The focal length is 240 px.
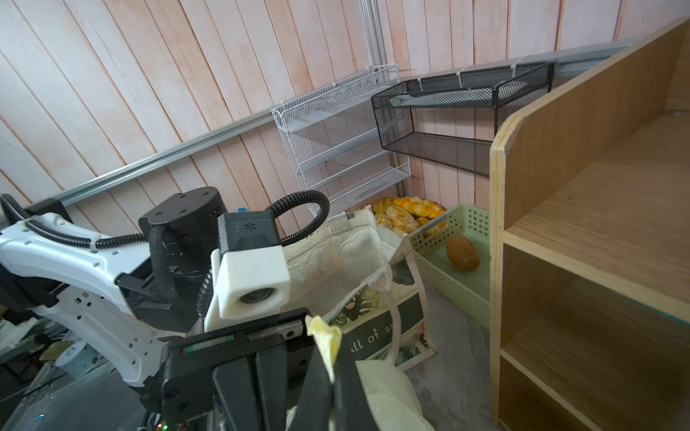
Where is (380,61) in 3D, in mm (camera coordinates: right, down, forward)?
(153, -416, 713)

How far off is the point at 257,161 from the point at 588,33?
68.1 cm

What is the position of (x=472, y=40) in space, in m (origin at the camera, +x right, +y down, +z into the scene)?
(0.288, -0.321, 0.480)

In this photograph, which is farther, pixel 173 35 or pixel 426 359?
pixel 173 35

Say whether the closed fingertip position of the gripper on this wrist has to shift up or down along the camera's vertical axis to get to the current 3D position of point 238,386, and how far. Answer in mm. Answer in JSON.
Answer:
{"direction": "down", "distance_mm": 44}

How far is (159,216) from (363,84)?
0.57m

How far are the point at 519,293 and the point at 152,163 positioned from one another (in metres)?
0.74

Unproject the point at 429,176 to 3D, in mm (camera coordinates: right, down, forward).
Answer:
(318, -102, 754)

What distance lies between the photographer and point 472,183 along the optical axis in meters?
0.62

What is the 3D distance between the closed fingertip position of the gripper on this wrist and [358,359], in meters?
0.34

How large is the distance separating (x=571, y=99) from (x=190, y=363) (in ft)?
1.01

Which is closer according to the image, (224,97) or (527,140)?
(527,140)

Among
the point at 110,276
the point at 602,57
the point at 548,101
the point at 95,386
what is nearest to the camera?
the point at 548,101

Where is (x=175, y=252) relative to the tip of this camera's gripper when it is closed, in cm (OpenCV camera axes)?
(-11.9, -2.0, 9.5)

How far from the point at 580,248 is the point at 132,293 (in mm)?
378

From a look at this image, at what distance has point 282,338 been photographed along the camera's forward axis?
0.17 m

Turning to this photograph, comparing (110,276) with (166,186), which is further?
(166,186)

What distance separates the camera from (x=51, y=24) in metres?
0.49

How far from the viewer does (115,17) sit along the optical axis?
51.5cm

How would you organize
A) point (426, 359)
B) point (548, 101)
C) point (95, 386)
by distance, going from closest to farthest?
1. point (548, 101)
2. point (426, 359)
3. point (95, 386)

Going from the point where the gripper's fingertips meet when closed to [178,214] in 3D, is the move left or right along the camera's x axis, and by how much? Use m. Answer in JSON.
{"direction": "left", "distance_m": 0.115}

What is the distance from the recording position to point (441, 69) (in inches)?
22.42

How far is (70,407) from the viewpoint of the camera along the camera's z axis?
0.61 meters

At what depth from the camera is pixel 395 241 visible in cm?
34.7

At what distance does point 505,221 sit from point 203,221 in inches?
9.38

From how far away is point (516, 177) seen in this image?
177 millimetres

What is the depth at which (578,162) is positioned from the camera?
209 millimetres
